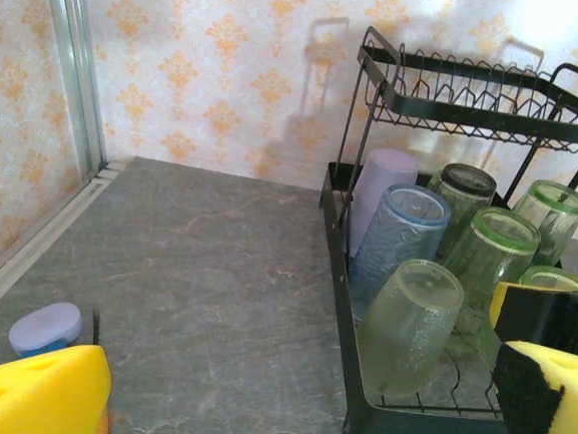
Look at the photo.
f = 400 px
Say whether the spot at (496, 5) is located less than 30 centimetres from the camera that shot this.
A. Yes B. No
B
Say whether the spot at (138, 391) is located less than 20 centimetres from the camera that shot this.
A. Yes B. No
B
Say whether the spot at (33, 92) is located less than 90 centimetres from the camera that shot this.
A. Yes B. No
A
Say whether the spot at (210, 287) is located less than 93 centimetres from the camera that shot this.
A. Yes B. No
A
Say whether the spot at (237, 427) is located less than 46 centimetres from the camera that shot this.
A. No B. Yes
B
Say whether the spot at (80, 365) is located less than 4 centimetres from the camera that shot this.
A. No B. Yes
A
